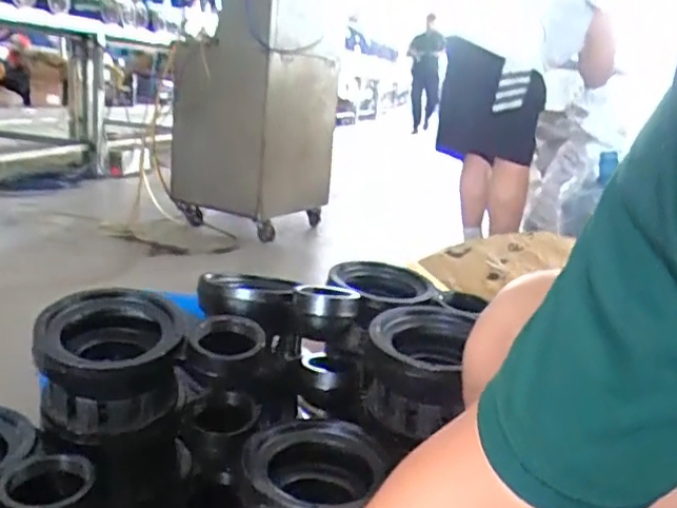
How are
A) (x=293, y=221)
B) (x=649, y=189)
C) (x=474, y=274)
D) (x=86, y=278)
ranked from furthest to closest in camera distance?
1. (x=293, y=221)
2. (x=86, y=278)
3. (x=474, y=274)
4. (x=649, y=189)

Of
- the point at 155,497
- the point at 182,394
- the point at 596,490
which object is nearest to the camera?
the point at 596,490

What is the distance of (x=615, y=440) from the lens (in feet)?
0.893

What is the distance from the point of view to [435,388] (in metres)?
0.609

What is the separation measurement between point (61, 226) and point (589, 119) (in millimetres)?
1746

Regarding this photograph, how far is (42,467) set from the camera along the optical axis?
0.539 metres

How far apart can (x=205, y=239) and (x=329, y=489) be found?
1.728 metres

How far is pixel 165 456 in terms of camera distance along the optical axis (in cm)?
64.2

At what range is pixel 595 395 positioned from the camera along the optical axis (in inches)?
10.81

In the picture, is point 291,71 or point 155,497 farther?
point 291,71

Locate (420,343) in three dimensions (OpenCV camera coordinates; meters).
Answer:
(0.091, 0.099, 0.707)

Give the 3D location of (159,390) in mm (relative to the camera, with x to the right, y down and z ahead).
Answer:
(-177, 134, 617)

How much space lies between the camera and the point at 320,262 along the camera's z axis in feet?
7.879

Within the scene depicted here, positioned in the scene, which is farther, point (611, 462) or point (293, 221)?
point (293, 221)

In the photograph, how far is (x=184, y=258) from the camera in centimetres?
203.9

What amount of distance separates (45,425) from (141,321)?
0.460 ft

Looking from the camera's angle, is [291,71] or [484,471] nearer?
[484,471]

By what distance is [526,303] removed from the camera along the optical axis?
1.528 ft

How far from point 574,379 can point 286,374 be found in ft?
1.588

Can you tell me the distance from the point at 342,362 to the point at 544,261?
86.7cm

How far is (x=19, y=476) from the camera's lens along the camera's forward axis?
1.743 ft

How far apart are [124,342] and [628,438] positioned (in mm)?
530

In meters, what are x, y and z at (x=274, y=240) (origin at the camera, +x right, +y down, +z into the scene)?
(-0.242, -0.049, 2.363)
